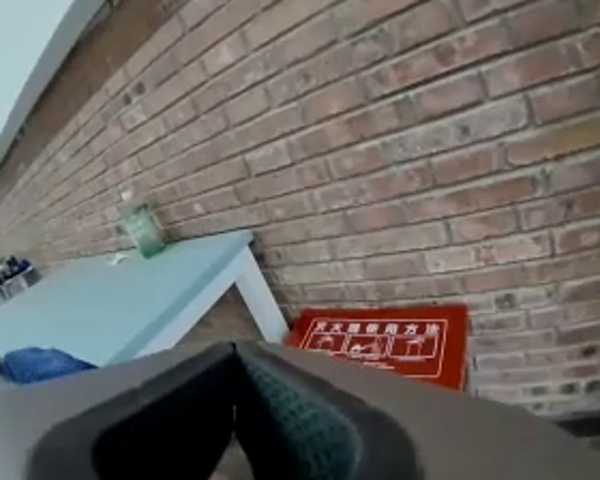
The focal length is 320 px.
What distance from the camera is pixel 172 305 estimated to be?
23.09 inches

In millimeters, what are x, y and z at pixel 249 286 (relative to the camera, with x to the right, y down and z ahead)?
(-123, 116, 807)

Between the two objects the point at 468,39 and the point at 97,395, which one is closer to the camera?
the point at 97,395

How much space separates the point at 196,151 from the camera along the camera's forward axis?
29.62 inches

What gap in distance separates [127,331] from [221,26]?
24.95 inches

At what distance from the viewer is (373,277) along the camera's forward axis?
2.411ft

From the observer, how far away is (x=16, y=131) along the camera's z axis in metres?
1.06

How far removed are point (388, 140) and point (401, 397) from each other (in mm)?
544

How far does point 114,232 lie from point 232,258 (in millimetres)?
694

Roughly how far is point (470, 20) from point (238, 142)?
50.6 cm

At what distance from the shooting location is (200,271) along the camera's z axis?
0.68m

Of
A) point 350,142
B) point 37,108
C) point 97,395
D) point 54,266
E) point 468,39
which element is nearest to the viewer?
point 97,395

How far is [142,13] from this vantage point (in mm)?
591

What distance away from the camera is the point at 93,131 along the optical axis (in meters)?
0.89

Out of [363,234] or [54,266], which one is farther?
[54,266]

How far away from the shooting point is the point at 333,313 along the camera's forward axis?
751 millimetres

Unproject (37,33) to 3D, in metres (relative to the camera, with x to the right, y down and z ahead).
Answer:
(-0.695, -0.544, 0.571)

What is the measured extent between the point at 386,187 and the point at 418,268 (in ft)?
0.62

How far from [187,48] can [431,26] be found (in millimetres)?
504

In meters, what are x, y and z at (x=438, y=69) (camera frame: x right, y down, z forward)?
(0.233, -0.262, 0.470)

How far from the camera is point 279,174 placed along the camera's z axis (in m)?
0.69

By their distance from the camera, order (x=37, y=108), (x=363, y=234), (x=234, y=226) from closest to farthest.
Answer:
(x=363, y=234) < (x=234, y=226) < (x=37, y=108)
